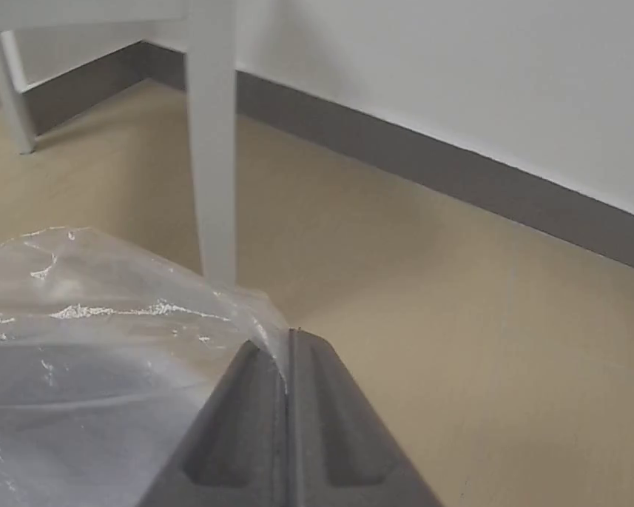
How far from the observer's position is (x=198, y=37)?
0.155 metres

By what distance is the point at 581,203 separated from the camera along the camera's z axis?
0.523m

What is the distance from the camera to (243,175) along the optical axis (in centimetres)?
59.2

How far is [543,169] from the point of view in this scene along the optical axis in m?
0.518

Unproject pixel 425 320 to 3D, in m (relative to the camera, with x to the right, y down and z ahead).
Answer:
(0.130, 0.084, 0.474)

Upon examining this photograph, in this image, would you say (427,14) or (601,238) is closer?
(427,14)

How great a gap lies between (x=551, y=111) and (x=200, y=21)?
1.615ft

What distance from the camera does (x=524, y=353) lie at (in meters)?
0.455

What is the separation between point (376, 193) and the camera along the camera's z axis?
601mm

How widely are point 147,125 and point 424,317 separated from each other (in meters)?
0.559

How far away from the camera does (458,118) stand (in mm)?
522

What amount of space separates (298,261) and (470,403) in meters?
0.262

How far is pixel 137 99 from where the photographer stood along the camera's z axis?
682 mm

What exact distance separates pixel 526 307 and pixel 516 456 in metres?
0.197

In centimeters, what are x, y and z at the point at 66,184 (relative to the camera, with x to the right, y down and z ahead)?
(-38.9, -8.8, 52.0)

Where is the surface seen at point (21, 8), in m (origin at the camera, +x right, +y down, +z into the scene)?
(-0.136, -0.102, 0.118)

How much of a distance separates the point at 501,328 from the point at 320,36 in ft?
1.578

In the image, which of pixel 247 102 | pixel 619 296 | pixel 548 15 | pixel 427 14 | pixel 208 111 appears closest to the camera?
pixel 208 111

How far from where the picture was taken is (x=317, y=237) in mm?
533

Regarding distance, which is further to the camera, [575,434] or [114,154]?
[114,154]

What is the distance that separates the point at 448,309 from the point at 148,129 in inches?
22.36

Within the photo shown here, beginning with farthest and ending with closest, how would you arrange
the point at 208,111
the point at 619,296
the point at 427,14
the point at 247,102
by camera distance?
the point at 247,102
the point at 619,296
the point at 427,14
the point at 208,111

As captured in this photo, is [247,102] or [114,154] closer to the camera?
[114,154]
